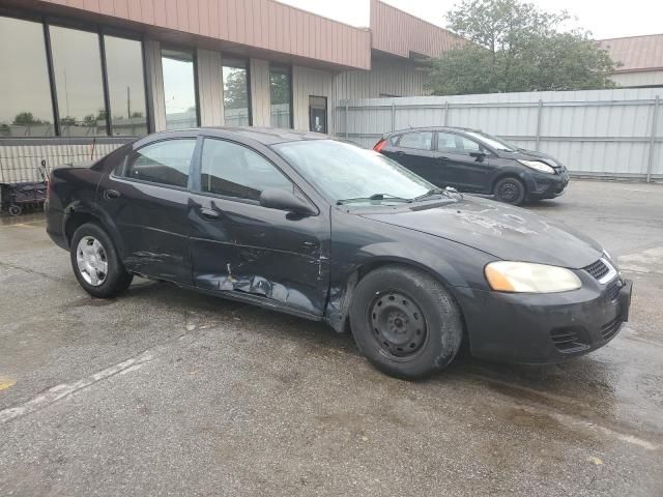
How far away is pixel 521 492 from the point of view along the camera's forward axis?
90.1 inches

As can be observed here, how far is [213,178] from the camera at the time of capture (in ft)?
13.3

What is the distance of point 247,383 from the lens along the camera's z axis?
10.6 ft

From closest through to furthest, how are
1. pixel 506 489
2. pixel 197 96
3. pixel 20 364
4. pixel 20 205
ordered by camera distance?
pixel 506 489, pixel 20 364, pixel 20 205, pixel 197 96

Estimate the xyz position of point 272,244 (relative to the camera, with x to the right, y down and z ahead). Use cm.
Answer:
(-40, -2, 365)

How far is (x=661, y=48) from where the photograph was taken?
2883cm

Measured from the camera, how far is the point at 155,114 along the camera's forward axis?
12.9 metres

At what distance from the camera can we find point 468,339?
10.2 feet

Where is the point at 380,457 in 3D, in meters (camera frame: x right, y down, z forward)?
(0.23, 0.98, 2.53)

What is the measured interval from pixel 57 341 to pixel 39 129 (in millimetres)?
8129

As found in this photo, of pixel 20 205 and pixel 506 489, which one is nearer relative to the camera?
pixel 506 489

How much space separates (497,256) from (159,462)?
2.04m

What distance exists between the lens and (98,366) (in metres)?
3.48

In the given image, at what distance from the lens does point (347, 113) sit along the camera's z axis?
19891 millimetres

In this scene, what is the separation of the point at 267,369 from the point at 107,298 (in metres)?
2.13

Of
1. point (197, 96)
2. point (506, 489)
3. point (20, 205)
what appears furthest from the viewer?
point (197, 96)

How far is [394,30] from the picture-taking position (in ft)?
64.4

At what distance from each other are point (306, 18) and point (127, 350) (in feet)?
43.6

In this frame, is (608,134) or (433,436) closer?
(433,436)

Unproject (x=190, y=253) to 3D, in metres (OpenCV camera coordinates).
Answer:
(-1.07, 0.04, 4.08)

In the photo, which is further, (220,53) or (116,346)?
(220,53)

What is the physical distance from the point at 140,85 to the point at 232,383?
10879mm

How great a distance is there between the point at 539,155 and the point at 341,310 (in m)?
8.31
